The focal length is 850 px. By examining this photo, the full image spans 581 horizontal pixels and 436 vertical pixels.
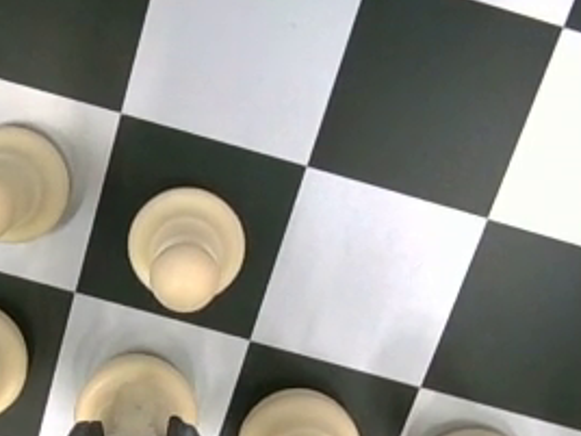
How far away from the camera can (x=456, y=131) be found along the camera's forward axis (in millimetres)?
163

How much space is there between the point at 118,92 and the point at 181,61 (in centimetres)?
1.3

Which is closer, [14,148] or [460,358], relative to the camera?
[14,148]

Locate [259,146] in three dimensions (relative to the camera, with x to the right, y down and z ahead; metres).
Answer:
(-0.006, -0.013, 0.159)

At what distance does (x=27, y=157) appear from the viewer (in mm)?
147

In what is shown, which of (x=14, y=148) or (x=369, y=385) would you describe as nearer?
(x=14, y=148)

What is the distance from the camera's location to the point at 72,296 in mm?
161

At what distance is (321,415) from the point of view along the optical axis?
0.531 feet

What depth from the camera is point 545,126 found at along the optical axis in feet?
0.541

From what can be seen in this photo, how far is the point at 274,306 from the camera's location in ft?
0.543

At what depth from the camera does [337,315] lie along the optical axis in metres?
0.167

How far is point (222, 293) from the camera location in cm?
16.4

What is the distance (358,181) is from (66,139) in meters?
0.055

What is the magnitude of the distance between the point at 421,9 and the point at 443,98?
0.63 inches

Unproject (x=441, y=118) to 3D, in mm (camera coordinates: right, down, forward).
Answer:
(26, -17, 162)

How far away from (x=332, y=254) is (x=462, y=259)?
2.5cm

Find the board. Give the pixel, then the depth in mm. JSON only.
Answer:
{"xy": [380, 79], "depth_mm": 160}
